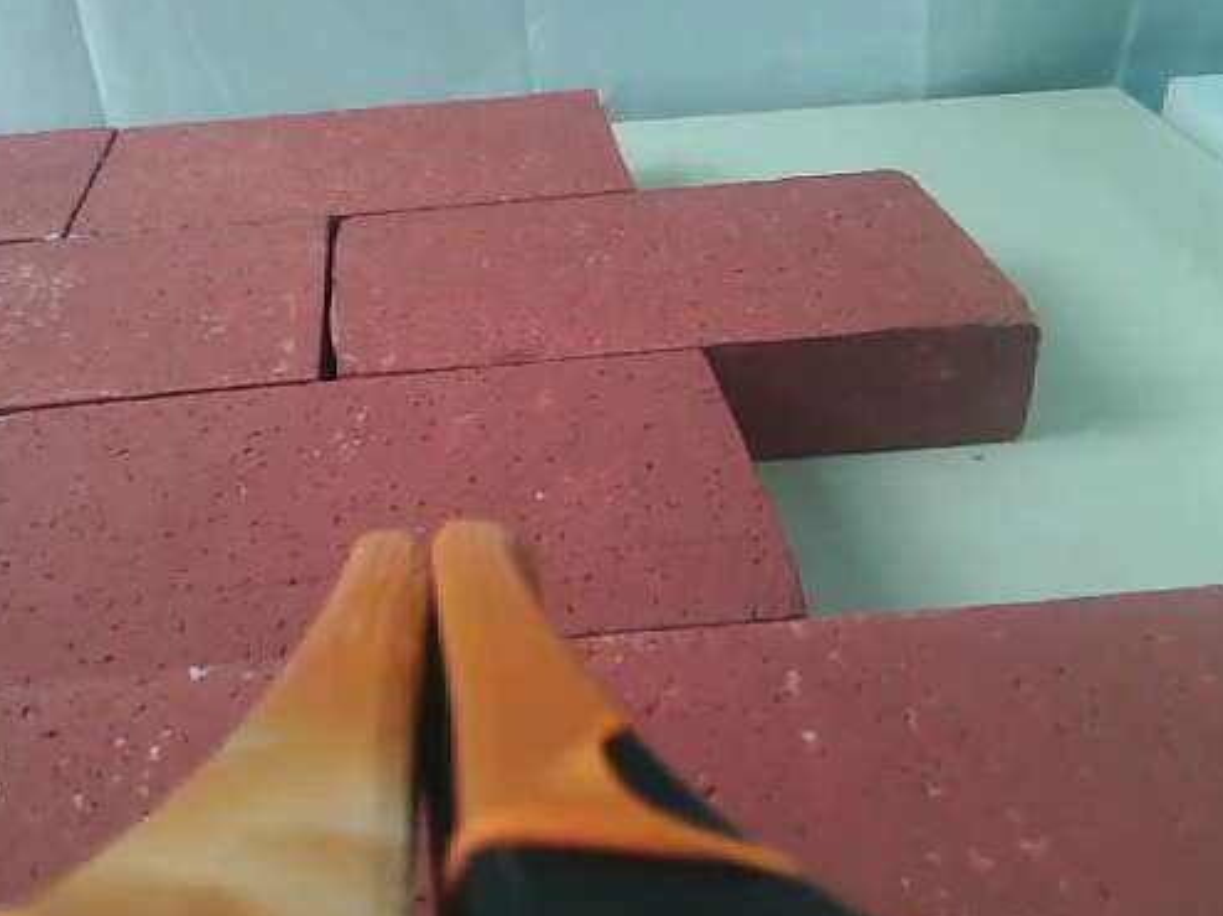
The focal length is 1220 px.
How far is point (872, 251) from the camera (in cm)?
44.7
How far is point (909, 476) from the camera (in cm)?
41.5
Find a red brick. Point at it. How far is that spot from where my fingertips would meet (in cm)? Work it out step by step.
Where the fingertips would meet: pixel (436, 615), depth ≈ 12.0 cm
Red brick: pixel (531, 147), depth ≈ 54.8 cm
Ahead = object depth - fingertip depth = 54.8 - 12.0 = 42.8 cm
Right of the fingertips ≈ 4.1 cm
Down from the fingertips ≈ -9.7 cm
Distance = √(ahead² + right² + down²) = √(42.8² + 4.1² + (-9.7)²) = 44.1 cm
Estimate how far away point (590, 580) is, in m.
0.313
